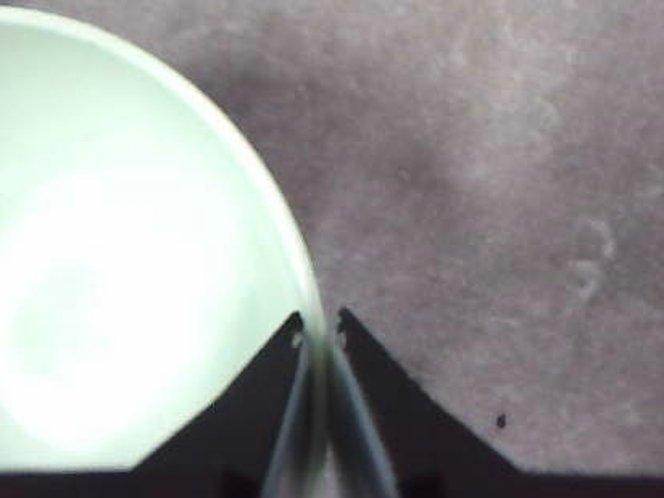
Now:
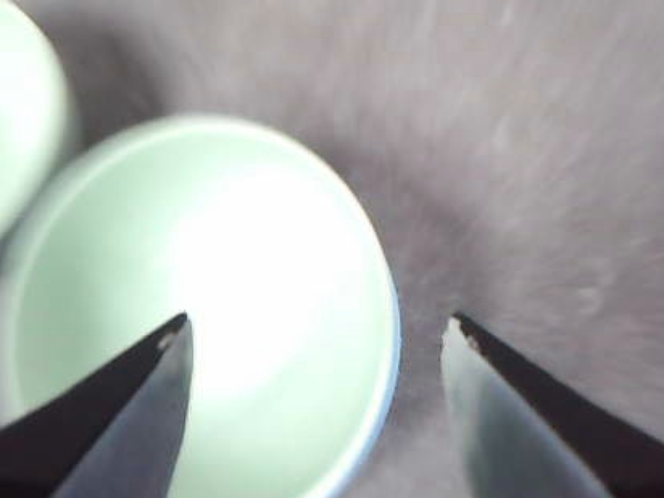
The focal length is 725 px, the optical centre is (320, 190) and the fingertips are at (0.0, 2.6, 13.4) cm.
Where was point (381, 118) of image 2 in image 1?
[294, 29]
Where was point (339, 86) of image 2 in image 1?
out of view
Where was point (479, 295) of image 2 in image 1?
[434, 275]
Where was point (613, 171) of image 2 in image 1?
[615, 94]
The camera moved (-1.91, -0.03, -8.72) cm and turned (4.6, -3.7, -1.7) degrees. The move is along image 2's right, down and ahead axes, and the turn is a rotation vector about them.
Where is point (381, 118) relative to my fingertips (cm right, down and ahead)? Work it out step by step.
In image 1: (294, 29)
Lens distortion: small
Without the rotation = (294, 29) rotated by (-4.6, 3.7, 1.7) degrees = (345, 89)
Parallax in x = 345 - 381 = -36 px
Pixels from centre = 345 - 320 = 25 px
Depth = (focal length × move right - pixels from centre × move ahead) / parallax = (725 × (-1.91) - 25 × (-8.72)) / (-36) = (-1384.75 - (-218)) / (-36) = -1166.75 / (-36) = 32.4 cm
Right of the camera = (x - centre x) × depth / focal length = (381 - 320) × 32.4 / 725 = 2.7 cm
Down from the camera = (y - centre y) × depth / focal length = (118 - 190) × 32.4 / 725 = -3.2 cm
From the fingertips = (right, down, depth) - fingertips = (2.7, -3.2, 32.4) - (0.0, 2.6, 13.4) = (2.7, -5.8, 19.0) cm
Would closing now pinch that exact spot? no
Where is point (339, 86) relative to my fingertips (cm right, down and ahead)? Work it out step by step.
In image 1: out of view, so can't triangulate
Depth by eye ≈ 33.4 cm
Right of the camera = (x - centre x) × depth / focal length = (339 - 320) × 33.4 / 725 = 0.9 cm
Down from the camera = (y - centre y) × depth / focal length = (86 - 190) × 33.4 / 725 = -4.8 cm
From the fingertips = (right, down, depth) - fingertips = (0.9, -4.8, 33.4) - (0.0, 2.6, 13.4) = (0.9, -7.4, 20.0) cm
Would closing now pinch that exact spot? no
